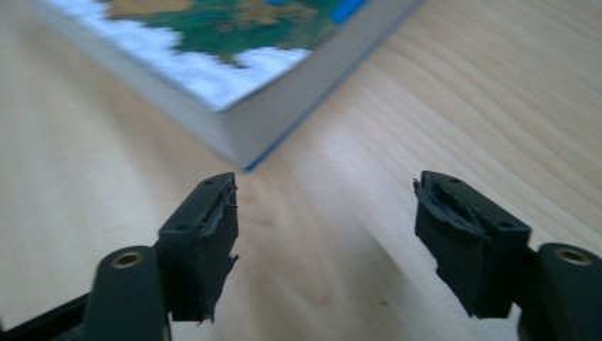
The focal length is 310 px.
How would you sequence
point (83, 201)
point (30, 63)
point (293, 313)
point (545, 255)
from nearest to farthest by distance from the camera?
point (545, 255) < point (293, 313) < point (83, 201) < point (30, 63)

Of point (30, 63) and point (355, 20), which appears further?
point (30, 63)

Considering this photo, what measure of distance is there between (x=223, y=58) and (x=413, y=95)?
97 millimetres

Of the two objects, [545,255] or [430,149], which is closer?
[545,255]

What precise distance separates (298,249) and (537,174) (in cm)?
11.1

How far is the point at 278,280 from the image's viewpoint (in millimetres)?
113

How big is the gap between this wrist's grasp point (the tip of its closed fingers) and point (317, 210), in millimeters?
18

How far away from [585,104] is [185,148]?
0.201 metres

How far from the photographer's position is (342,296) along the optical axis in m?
0.110

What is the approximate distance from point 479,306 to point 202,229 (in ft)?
0.212

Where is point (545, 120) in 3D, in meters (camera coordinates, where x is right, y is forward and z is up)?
(0.121, 0.152, 0.025)

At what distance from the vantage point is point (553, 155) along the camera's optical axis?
14.1cm

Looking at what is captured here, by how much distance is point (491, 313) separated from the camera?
0.229ft

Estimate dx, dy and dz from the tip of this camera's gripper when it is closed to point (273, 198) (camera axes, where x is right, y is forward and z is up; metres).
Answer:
(-0.020, 0.017, -0.005)

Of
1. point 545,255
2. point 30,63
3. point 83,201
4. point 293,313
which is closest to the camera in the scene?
point 545,255

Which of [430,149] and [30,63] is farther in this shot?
[30,63]

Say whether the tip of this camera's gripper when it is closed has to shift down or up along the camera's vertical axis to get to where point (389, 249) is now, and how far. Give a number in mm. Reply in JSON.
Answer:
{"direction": "down", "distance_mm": 24}

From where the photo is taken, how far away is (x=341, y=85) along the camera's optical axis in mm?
162

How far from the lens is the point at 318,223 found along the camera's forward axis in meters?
0.124

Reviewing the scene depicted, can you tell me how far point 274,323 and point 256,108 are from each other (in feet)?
0.250

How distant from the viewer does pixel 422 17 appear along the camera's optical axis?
19.3 cm

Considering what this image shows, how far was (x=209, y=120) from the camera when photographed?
4.40 inches

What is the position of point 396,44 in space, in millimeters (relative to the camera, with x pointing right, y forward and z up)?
(56, 179, 73)

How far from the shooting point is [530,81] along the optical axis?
0.165 meters

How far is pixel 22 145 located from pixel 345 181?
0.150 meters

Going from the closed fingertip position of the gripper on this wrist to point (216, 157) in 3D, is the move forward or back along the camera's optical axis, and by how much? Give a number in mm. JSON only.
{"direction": "forward", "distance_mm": 27}

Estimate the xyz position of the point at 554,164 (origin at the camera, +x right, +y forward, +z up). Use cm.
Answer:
(11.5, 13.9, 0.3)
